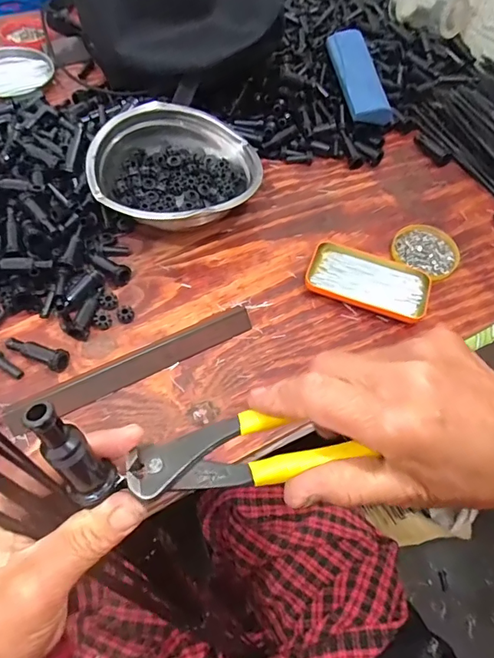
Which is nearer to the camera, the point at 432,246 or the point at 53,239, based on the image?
the point at 53,239

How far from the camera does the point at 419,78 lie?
30.96 inches

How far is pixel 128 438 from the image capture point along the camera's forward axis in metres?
0.227

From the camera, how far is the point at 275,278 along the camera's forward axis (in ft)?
1.861

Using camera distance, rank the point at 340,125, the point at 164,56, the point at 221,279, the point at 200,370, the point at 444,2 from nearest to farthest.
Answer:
the point at 200,370
the point at 221,279
the point at 164,56
the point at 340,125
the point at 444,2

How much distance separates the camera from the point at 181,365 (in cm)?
49.5

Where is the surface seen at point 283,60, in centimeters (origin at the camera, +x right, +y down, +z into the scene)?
(5.6, -40.8, 69.8)

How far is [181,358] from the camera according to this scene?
499 mm

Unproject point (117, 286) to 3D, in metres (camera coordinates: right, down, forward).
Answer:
(-0.152, -0.050, 0.538)

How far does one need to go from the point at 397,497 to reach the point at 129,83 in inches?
26.55

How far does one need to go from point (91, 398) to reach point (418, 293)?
395 millimetres

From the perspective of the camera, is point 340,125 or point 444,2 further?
point 444,2

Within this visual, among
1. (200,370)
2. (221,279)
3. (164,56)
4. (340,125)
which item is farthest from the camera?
(340,125)

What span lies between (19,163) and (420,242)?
532 mm

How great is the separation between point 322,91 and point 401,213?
0.242m

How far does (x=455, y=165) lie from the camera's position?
2.304 feet

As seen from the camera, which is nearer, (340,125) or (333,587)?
(333,587)

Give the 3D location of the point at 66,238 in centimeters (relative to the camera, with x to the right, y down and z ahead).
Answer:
(-21.4, -10.7, 54.5)

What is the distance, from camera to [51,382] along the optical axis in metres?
0.477

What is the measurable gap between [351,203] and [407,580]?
0.939 meters

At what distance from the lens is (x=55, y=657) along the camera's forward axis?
0.821 feet

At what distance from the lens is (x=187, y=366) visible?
495mm

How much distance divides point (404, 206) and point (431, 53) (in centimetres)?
38.8
